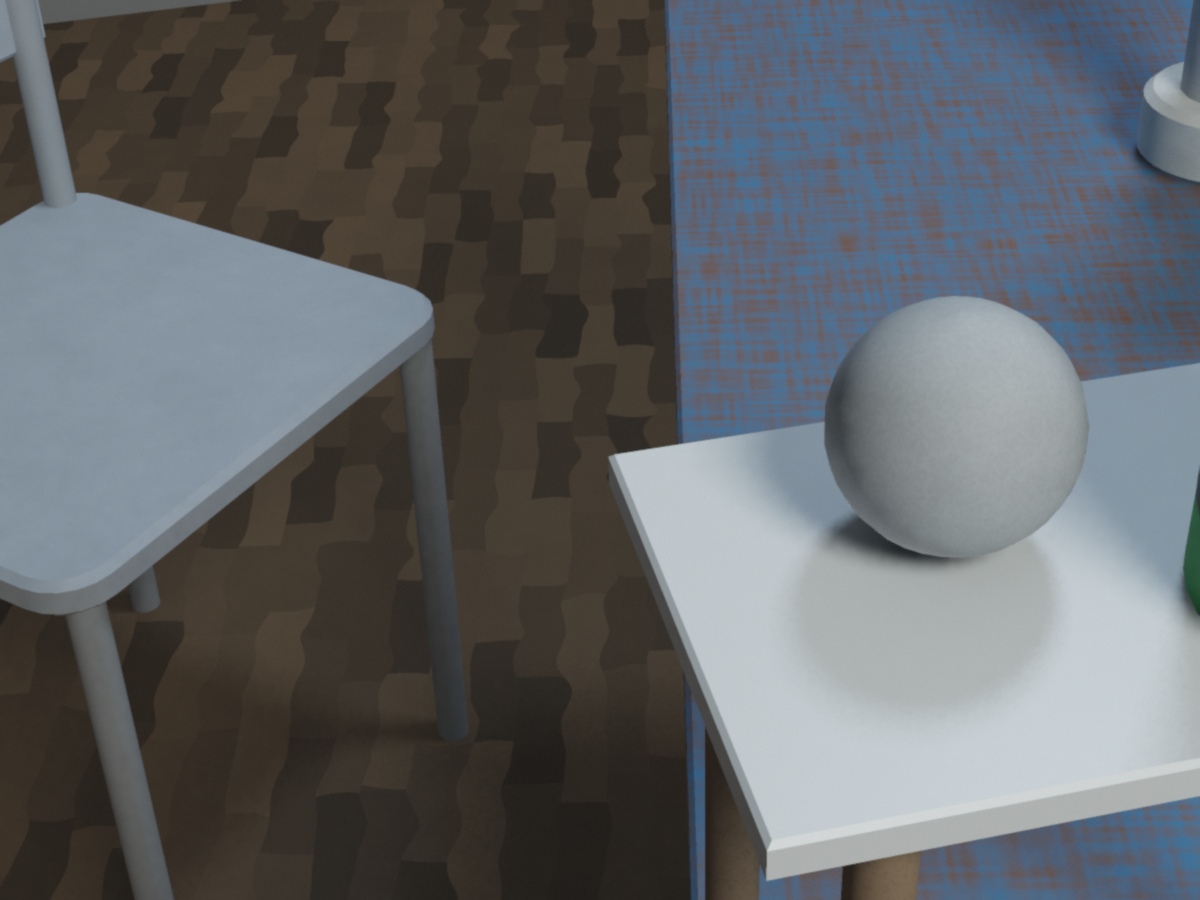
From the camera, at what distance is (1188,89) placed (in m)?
0.94

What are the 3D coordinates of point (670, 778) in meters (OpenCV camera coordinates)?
(0.064, 0.296, 1.763)

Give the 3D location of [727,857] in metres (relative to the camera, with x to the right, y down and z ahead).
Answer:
(0.026, 0.084, 0.402)

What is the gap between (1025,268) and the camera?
0.88m

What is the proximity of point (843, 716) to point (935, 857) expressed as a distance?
0.31 m

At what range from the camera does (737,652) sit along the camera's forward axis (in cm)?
31.0

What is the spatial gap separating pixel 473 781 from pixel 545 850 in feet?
0.36

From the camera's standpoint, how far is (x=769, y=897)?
58.1 cm

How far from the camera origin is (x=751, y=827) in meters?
0.28

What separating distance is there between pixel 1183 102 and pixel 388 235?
1771 millimetres

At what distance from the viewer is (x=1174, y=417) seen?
0.36m

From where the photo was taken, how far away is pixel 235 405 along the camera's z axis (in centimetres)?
144.9

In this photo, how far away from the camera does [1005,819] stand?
0.932 ft

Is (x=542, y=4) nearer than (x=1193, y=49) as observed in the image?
No

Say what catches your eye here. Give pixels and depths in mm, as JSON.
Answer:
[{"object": "ball", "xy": [956, 427], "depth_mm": 300}]

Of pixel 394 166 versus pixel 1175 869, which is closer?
pixel 1175 869

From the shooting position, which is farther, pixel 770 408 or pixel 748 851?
pixel 770 408

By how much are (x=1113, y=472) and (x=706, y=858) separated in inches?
4.83
